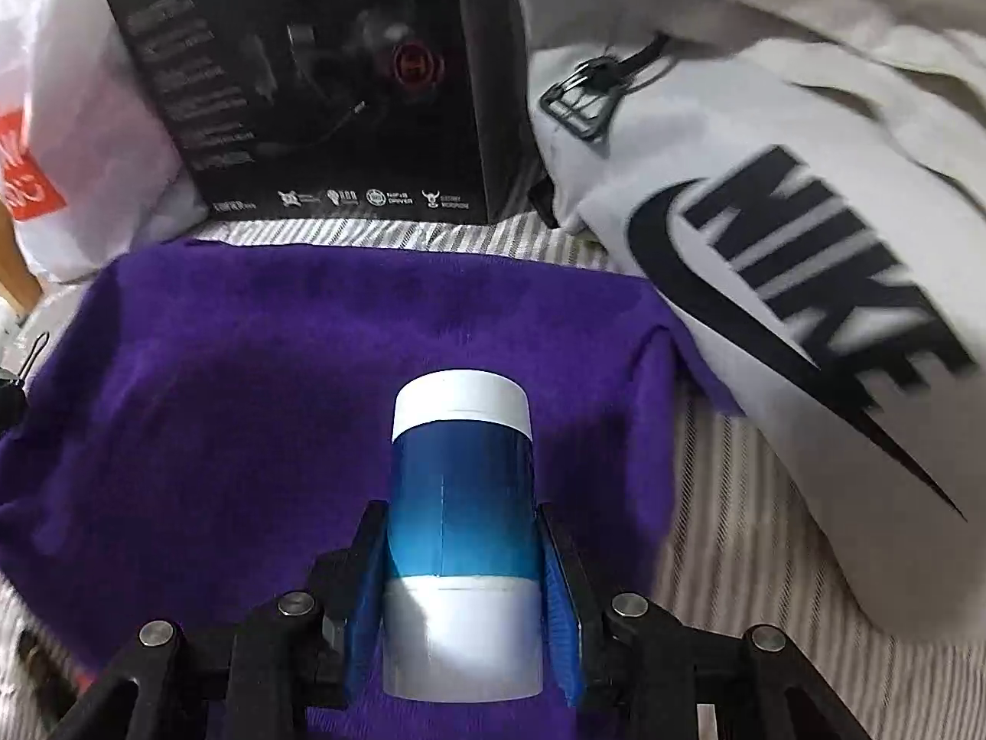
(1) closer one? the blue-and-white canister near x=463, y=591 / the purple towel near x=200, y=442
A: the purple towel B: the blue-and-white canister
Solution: B: the blue-and-white canister
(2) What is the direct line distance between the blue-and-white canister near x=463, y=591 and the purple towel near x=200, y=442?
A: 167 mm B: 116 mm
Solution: A: 167 mm
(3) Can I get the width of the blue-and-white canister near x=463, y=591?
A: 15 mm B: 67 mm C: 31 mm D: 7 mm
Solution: C: 31 mm
